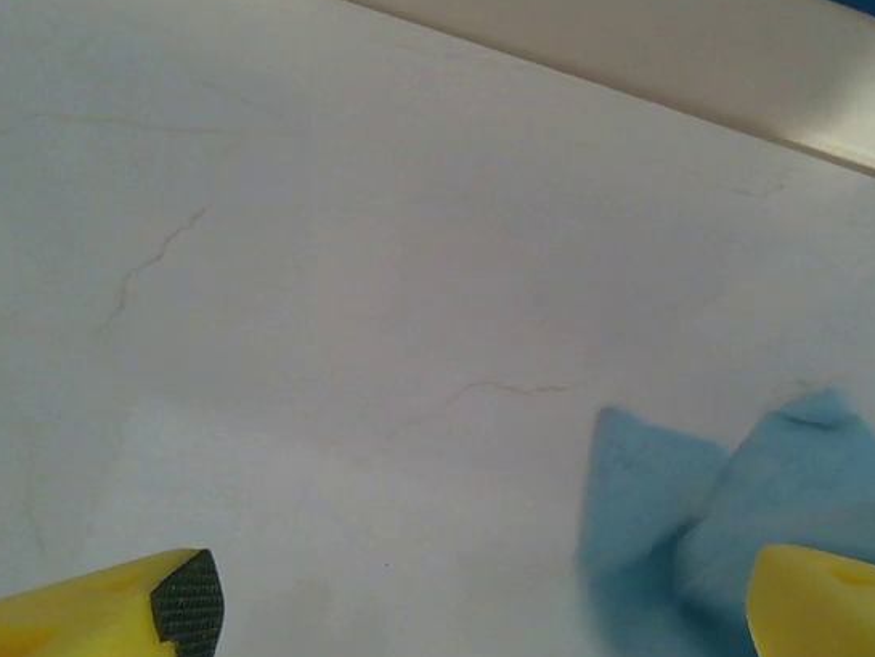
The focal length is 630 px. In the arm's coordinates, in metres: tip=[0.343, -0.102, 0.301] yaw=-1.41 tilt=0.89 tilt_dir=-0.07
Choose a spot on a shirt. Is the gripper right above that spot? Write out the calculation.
Shirt: at (729, 506)
Spot straight below the gripper: (344, 607)
Gap right in the image ~ 0.250 m
Gap up in the image ~ 0.061 m
Image right, in the arm's axes = (cos(yaw), sin(yaw)) = (cos(-1.41), sin(-1.41)) = (0.160, -0.987)
Image up, in the arm's axes = (-sin(yaw), cos(yaw)) = (0.987, 0.160)
Move = gap right * image right + gap up * image up = 0.250 * (0.160, -0.987) + 0.061 * (0.987, 0.160) = (0.100, -0.237) m
Target = tip + move = (0.343, -0.102) + (0.100, -0.237) = (0.443, -0.339) m
Length of the move = sqrt(0.100**2 + (-0.237)**2) = 0.257 m
Lined up (within 0.02 m)? 0.257 >= 0.02, so no
